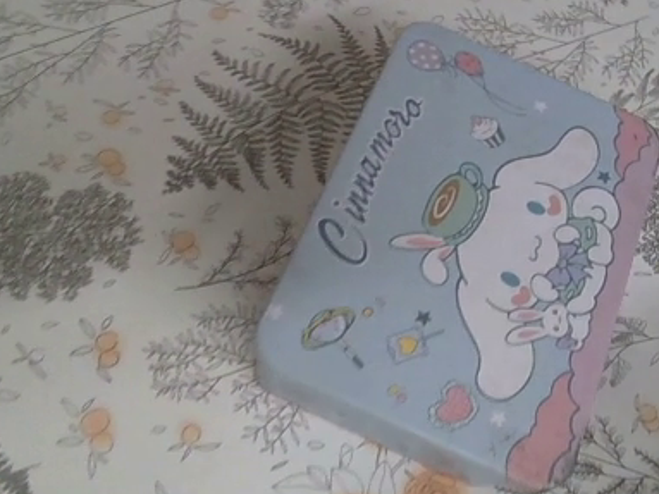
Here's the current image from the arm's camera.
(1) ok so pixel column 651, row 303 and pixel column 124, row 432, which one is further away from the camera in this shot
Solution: pixel column 651, row 303
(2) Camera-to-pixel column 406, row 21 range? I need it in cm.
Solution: 40.2
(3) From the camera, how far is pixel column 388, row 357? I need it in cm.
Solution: 24.9
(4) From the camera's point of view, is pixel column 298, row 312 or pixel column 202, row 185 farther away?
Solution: pixel column 202, row 185
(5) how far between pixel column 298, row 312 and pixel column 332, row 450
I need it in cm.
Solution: 9.0
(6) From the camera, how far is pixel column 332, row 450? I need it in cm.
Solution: 30.7
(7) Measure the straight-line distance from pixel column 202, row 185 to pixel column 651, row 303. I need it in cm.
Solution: 24.5
